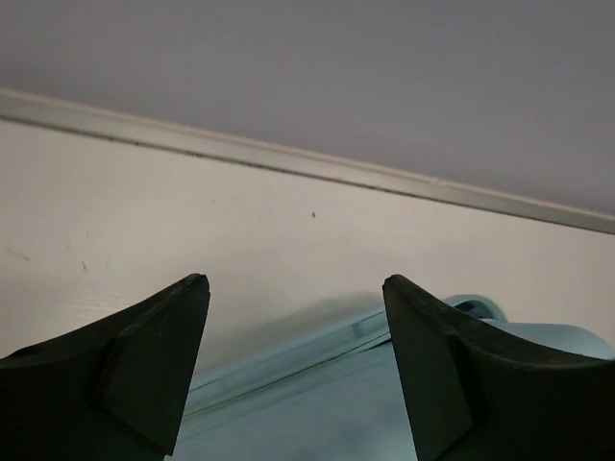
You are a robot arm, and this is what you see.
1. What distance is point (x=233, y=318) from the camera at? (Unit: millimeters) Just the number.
410
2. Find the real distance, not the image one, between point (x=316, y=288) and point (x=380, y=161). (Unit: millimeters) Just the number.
195
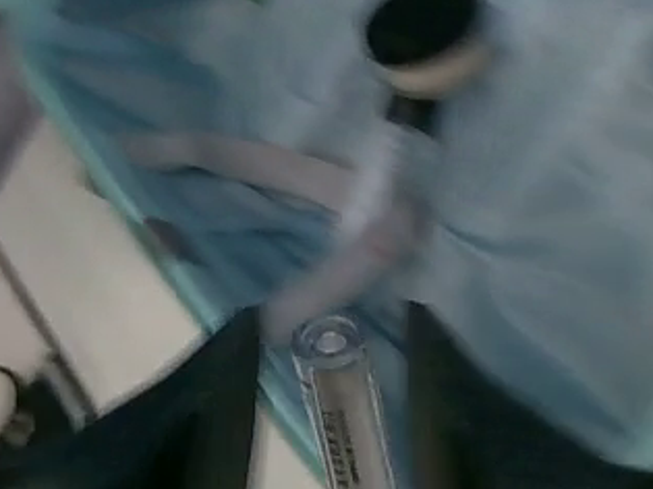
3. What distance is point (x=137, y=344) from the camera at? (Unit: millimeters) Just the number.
539
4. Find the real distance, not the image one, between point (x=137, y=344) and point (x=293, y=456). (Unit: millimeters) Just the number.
141
